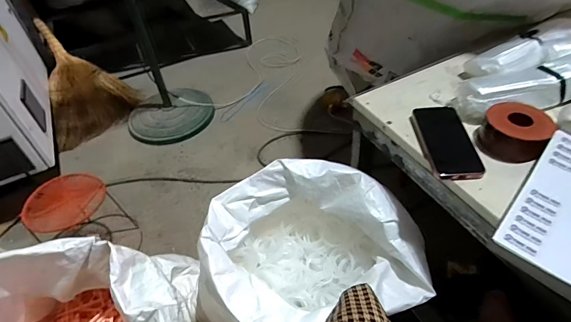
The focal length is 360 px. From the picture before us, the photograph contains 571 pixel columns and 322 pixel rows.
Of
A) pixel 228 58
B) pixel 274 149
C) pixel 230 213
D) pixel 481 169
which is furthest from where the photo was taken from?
pixel 228 58

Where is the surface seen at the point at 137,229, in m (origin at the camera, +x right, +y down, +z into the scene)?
(-0.524, 0.242, 1.267)

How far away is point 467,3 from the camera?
0.823 metres

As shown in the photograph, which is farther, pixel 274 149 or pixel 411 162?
pixel 274 149

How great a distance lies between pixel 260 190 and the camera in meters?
0.720

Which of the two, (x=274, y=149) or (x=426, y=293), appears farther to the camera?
(x=274, y=149)

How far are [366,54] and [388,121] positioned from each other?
0.462 m

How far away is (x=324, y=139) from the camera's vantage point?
4.857 feet

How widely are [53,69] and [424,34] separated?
5.264ft

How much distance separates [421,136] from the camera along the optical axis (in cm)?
62.4

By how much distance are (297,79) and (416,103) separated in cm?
118.6

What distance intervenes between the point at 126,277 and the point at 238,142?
92.4 cm

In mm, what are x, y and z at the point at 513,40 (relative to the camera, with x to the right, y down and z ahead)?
(479, -252, 753)

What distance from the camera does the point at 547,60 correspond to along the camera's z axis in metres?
0.701

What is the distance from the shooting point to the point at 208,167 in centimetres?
146.2

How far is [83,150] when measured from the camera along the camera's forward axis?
1609mm

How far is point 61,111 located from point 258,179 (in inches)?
52.87

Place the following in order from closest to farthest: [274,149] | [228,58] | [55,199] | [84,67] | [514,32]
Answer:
[514,32], [55,199], [274,149], [84,67], [228,58]

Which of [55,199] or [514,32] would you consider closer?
[514,32]

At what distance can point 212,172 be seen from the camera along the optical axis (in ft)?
4.739

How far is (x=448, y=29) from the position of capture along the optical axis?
864mm

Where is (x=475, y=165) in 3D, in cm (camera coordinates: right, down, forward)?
(30.4, 0.8, 57.5)

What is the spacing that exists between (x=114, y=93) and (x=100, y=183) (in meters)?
0.778
